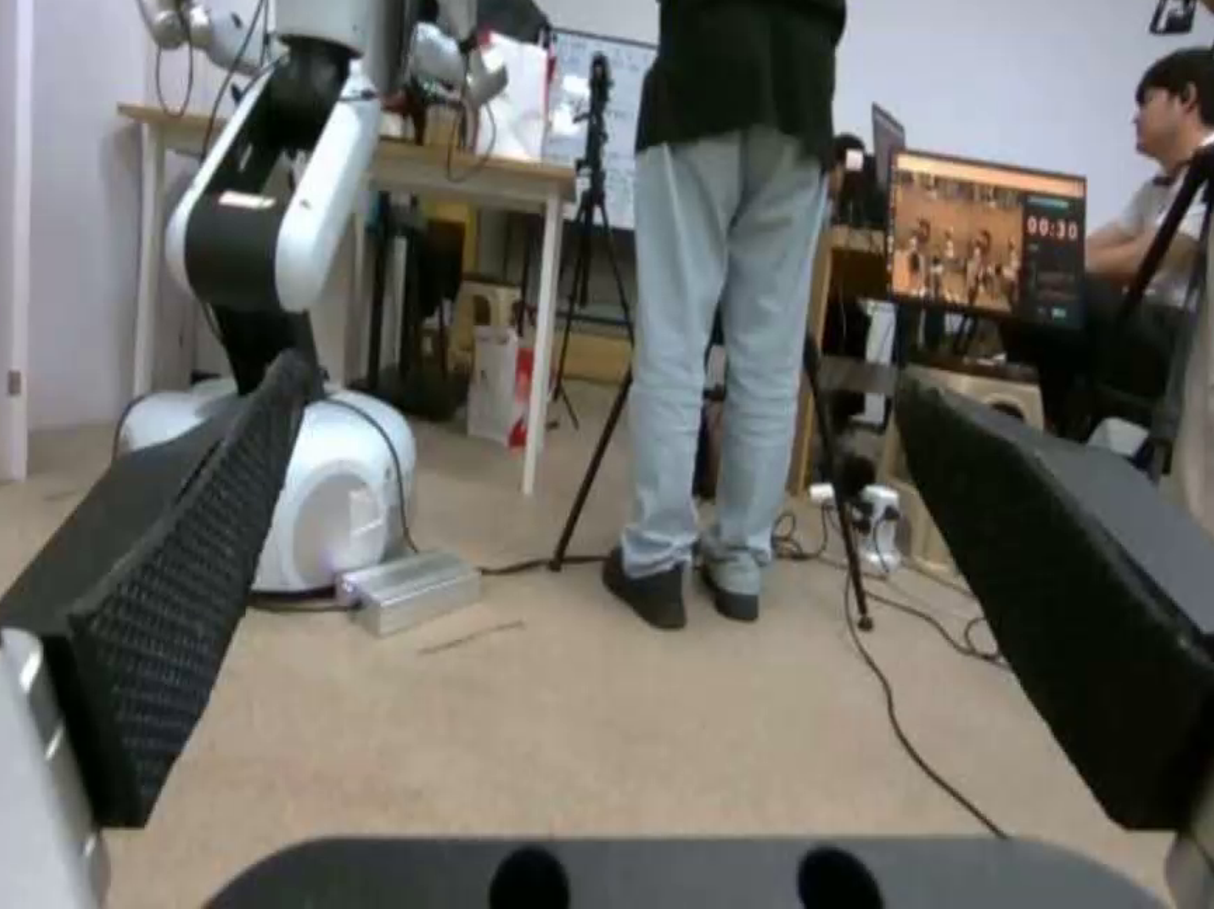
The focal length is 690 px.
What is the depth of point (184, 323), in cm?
236.8
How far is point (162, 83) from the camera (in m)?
2.028
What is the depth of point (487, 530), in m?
1.689
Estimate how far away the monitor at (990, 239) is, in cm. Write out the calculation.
Actual span ~ 56.1 cm
Edge pixels: (887, 224), (1083, 253)
Apparent span = sqrt((1083 - 887)**2 + (253 - 224)**2) = 198 px
Distance from the camera = focal length * actual span / apparent span = 690 * 56.1 / 198 = 195.5 cm
